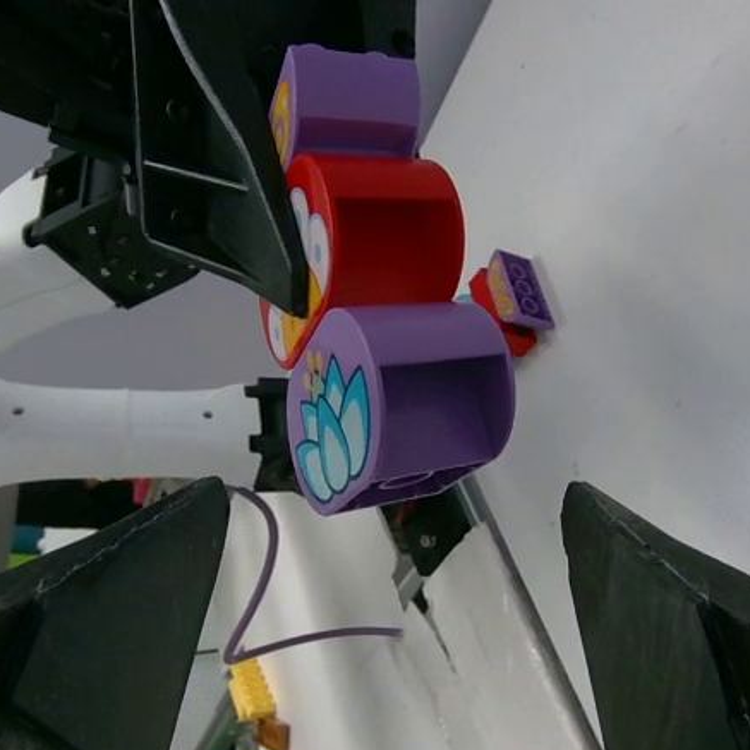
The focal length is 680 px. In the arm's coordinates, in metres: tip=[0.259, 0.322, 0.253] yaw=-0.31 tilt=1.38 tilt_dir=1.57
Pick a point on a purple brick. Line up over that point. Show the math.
Purple brick: pixel (340, 102)
Spot straight below the gripper: (392, 492)
Error right in the picture ~ 0.016 m (measured in the arm's xy plane; from this camera angle, the point appears left of the landing spot)
Error up in the picture ~ 0.084 m
Picture right, in the arm's axes = (cos(yaw), sin(yaw)) = (cos(-0.31), sin(-0.31)) = (0.952, -0.305)
Picture up, in the arm's axes = (-sin(yaw), cos(yaw)) = (0.305, 0.952)
Move = error right * picture right + error up * picture up = 0.016 * (0.952, -0.305) + 0.084 * (0.305, 0.952) = (0.041, 0.075) m
Target = tip + move = (0.259, 0.322) + (0.041, 0.075) = (0.300, 0.397) m
Length of the move = sqrt(0.041**2 + 0.075**2) = 0.085 m
Lined up to begin with (within 0.02 m)? 0.085 >= 0.02, so no
